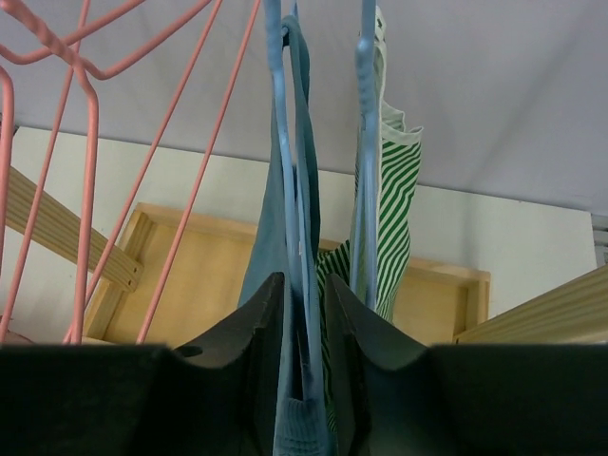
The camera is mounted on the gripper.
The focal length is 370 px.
I want to know how far point <237, 222> is from the camera. Measure in cm.
59.9 cm

How much farther away does point <466, 237> sit than point <54, 348> (cm)?
59.6 cm

point <331, 130> vs point <41, 147>, which is further away
Point <41, 147>

the depth at point <548, 209> (cm)?
64.8 cm

Checking: how far is point <140, 285> from my camera right now (cm)?
60.4 cm

In the actual world, point <331, 130> is how far from point <140, 285> (cm)?
39.7 cm

